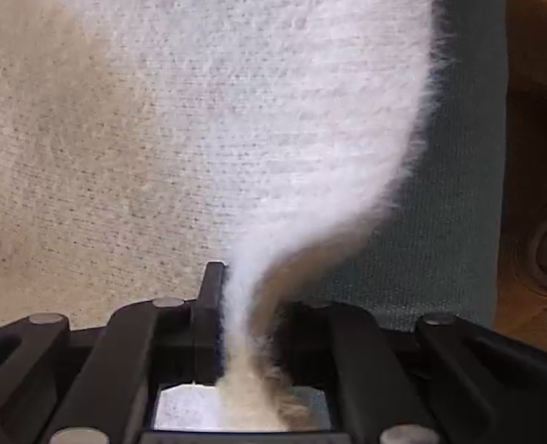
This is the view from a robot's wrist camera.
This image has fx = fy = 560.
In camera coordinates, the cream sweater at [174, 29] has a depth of 0.16 m.
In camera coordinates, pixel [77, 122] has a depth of 0.17 m.
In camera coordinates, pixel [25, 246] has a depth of 0.17 m.
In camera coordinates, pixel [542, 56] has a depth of 0.55 m.
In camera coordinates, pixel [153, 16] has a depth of 0.16 m.
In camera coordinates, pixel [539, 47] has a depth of 0.55 m.
